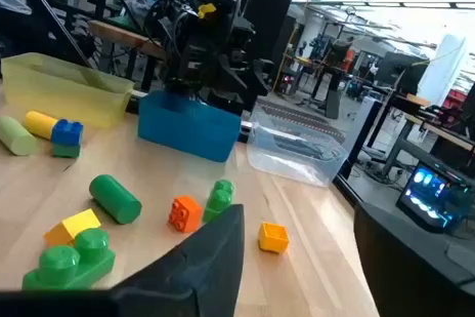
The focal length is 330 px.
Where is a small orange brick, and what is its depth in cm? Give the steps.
Pixel: (185, 208)
Endpoints: (181, 231), (190, 197)
Apparent span = √((190 − 181)² + (231 − 197)²) = 35 px
True span ≈ 4.1 cm
Distance = focal length × true span / apparent span = 330 × 4.1 / 35 = 38.7 cm
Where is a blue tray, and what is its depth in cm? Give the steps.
Pixel: (183, 124)
Endpoints: (139, 109), (236, 140)
Apparent span = √((236 − 139)² + (140 − 109)²) = 102 px
True span ≈ 17.6 cm
Distance = focal length × true span / apparent span = 330 × 17.6 / 102 = 56.9 cm
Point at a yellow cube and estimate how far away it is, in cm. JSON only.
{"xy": [60, 237], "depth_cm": 28.6}
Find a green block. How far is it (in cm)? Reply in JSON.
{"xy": [72, 268], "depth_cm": 25.0}
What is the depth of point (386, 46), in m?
4.828
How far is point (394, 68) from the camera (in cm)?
438.2
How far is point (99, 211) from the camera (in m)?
0.370
